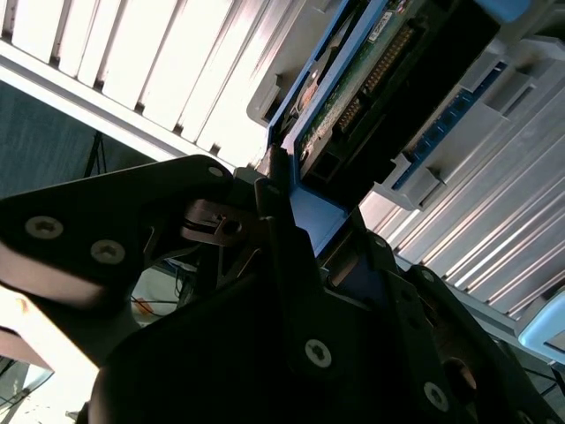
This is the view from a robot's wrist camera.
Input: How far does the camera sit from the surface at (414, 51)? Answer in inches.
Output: 4.2 inches.
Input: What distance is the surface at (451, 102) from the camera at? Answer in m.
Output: I'd say 0.310 meters.
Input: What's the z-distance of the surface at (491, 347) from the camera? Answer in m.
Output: I'd say 0.098 meters.
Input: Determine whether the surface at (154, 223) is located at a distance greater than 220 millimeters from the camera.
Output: no
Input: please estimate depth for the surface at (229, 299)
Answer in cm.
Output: Depth: 7.6 centimeters.
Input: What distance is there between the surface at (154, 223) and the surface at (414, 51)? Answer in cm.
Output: I'd say 9.2 centimeters.
